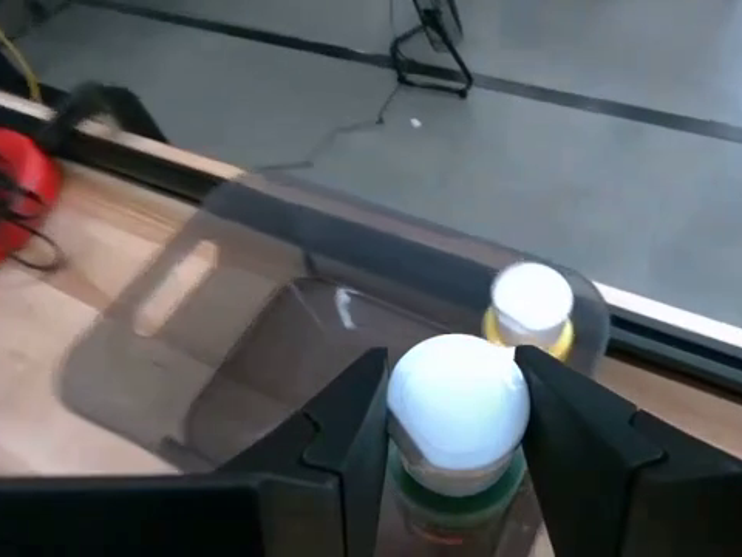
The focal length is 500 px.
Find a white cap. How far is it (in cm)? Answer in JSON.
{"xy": [532, 299], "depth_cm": 17.2}
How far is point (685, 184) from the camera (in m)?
1.395
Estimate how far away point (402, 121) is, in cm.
166.8
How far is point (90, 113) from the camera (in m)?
0.406
